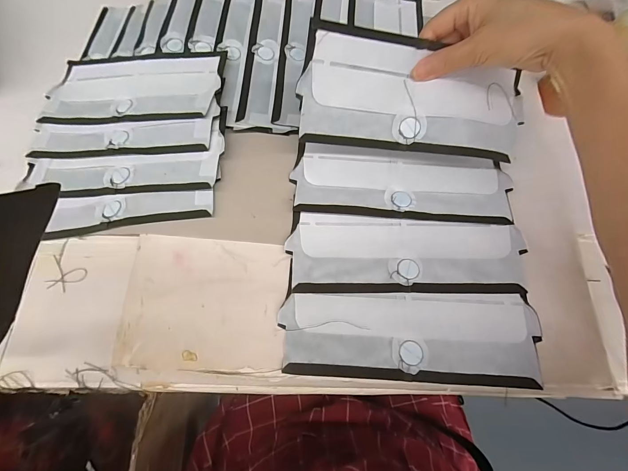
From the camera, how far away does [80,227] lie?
0.33 metres

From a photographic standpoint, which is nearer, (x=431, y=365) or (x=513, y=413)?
(x=431, y=365)

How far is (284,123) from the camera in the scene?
0.36m

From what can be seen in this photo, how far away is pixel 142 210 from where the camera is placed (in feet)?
1.09

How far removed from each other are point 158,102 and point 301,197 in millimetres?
217

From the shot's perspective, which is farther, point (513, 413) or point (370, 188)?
point (513, 413)

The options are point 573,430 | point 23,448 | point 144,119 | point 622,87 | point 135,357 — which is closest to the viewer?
point 622,87

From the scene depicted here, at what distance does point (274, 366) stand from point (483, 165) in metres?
0.32

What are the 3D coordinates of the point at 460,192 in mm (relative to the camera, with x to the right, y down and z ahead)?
(164, -49, 342)

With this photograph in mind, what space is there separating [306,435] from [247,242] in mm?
252

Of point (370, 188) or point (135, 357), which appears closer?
point (135, 357)

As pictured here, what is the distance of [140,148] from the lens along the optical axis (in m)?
0.36

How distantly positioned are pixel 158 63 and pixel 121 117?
8.8cm

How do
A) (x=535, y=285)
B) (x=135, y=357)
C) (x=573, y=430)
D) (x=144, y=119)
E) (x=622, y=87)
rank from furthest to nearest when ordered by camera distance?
(x=573, y=430) → (x=144, y=119) → (x=535, y=285) → (x=135, y=357) → (x=622, y=87)

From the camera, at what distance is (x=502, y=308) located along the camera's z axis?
29.9 cm

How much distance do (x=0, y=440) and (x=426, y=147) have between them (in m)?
0.66

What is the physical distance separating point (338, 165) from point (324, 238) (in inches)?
3.57

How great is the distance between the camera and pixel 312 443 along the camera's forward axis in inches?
14.18

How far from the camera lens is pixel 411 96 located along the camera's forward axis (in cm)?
31.8

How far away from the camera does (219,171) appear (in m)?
0.34

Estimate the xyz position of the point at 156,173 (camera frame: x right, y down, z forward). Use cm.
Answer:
(-17.6, -6.9, 34.1)

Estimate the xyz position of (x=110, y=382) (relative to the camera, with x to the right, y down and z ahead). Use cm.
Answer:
(-19.2, 14.0, 28.9)

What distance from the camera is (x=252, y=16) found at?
418 millimetres
